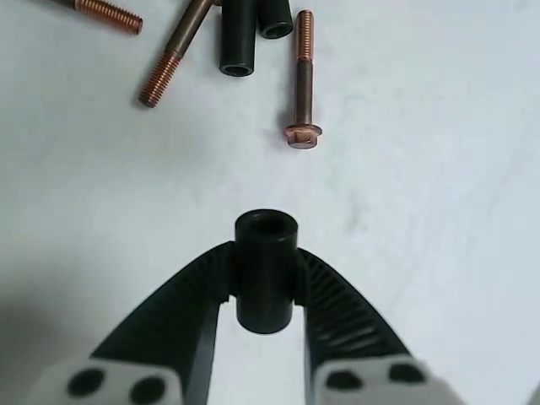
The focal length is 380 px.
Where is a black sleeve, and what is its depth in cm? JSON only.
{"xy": [266, 270], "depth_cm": 12.0}
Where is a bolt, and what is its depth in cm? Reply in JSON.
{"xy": [304, 80], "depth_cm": 20.4}
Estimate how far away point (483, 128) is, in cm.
23.7
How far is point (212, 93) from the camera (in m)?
0.201
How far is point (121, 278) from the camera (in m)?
0.189
